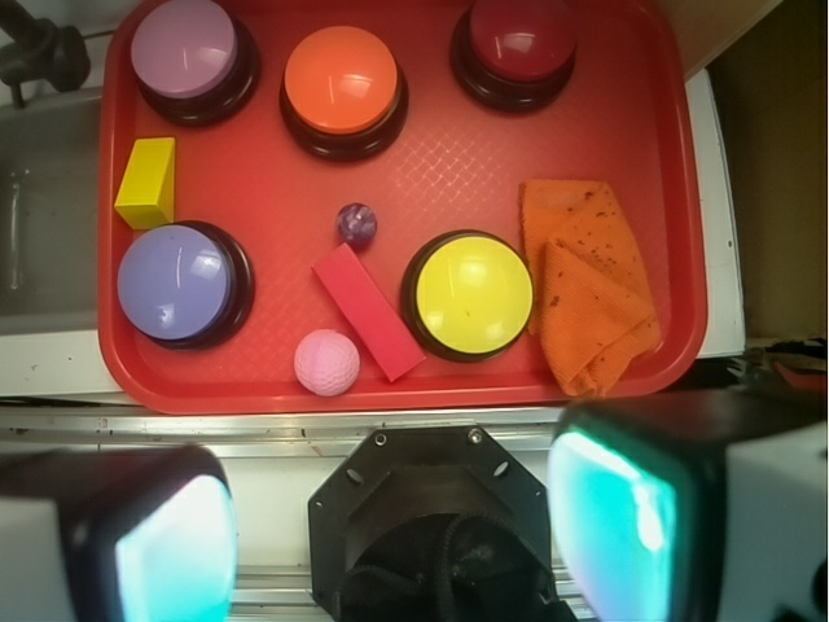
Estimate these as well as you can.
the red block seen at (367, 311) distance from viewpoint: 27.5 cm
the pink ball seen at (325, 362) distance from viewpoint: 26.1 cm
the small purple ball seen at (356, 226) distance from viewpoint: 26.5 cm
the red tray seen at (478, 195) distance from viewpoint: 29.2 cm
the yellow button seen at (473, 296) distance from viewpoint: 25.7 cm
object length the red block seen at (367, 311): 9.0 cm
